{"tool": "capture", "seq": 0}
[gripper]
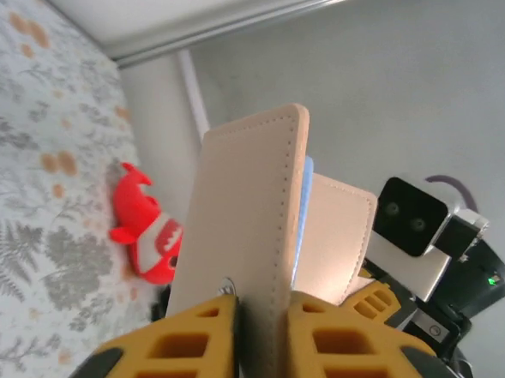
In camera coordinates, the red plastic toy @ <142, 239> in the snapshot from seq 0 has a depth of 56.6 cm.
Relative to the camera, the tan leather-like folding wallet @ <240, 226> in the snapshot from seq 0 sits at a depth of 9.7 cm.
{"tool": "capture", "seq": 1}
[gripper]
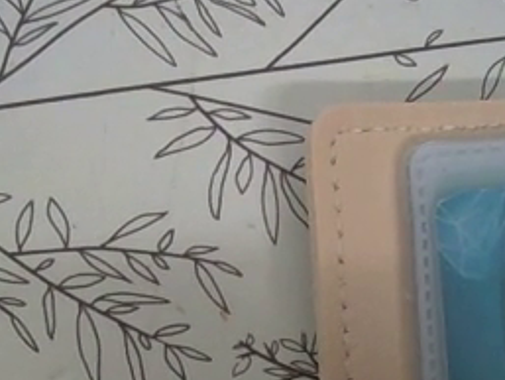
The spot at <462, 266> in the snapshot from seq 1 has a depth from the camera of 9.9 cm.
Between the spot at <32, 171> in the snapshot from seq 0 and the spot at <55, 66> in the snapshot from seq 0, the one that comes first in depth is the spot at <32, 171> in the snapshot from seq 0.
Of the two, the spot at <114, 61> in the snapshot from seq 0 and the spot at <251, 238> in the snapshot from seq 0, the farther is the spot at <114, 61> in the snapshot from seq 0.
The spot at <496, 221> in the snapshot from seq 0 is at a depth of 76.7 cm.
